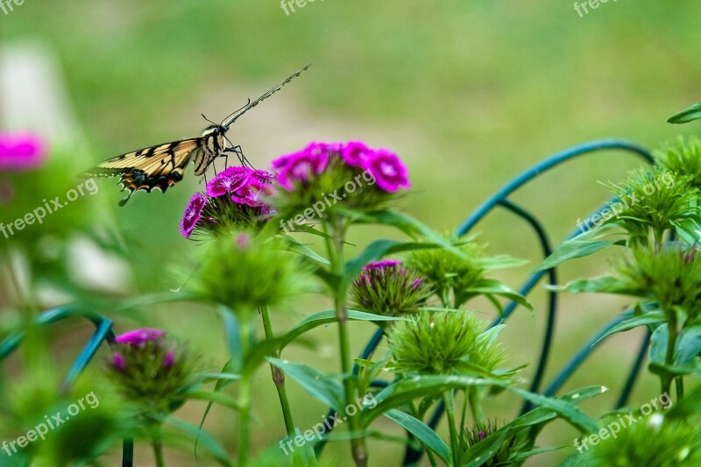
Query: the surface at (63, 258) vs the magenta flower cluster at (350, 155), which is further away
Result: the magenta flower cluster at (350, 155)
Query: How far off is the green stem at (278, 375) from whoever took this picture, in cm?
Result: 54.8 cm
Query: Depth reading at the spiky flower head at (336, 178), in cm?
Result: 46.5 cm
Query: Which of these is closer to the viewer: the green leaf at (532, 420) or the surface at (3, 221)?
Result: the surface at (3, 221)
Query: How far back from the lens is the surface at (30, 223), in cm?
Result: 37.8 cm
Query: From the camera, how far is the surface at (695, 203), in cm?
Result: 53.2 cm
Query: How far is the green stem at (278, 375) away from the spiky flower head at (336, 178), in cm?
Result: 11.4 cm
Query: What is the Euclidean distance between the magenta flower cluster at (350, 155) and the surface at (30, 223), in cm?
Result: 12.7 cm
